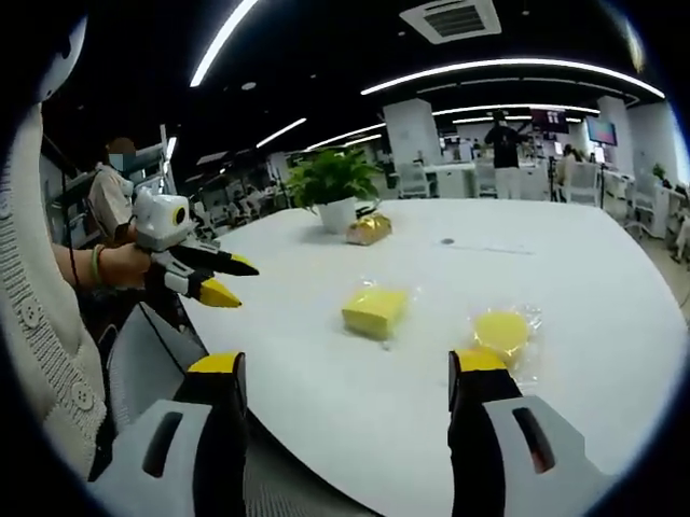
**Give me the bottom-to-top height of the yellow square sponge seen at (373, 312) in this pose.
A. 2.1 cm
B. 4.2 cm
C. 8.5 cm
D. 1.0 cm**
B

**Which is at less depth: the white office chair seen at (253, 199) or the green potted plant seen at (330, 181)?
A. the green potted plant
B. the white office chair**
A

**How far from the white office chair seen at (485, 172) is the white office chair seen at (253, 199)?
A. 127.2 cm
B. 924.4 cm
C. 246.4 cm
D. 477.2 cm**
D

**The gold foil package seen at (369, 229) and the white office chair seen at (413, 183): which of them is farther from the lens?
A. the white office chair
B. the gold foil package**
A

